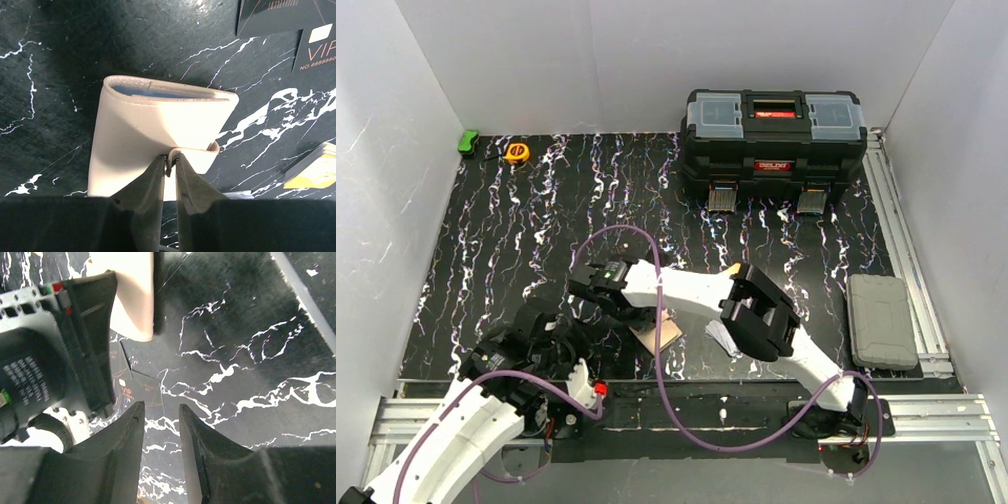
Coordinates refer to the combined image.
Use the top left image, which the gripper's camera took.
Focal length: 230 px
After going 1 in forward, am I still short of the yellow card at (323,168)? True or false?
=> true
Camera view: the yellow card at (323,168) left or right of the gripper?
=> right
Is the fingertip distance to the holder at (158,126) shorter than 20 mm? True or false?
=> false
